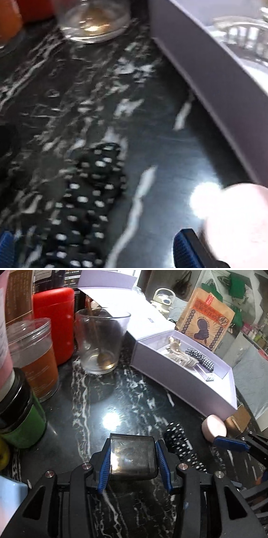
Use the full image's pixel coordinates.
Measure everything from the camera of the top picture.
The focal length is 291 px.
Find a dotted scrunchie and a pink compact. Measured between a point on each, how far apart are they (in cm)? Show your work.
Dotted scrunchie: at (80, 223), depth ≈ 13.8 cm
Pink compact: at (250, 229), depth ≈ 12.1 cm
Offset across the image ≈ 8.1 cm
Depth offset = 13.8 - 12.1 = 1.7 cm
Distance = √(offset across the image² + depth offset²) = √(8.1² + 1.7²) = 8.3 cm
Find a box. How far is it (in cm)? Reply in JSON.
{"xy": [265, 115], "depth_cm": 13.0}
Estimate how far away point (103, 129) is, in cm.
20.4
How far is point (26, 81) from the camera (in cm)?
25.6
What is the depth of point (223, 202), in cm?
13.3
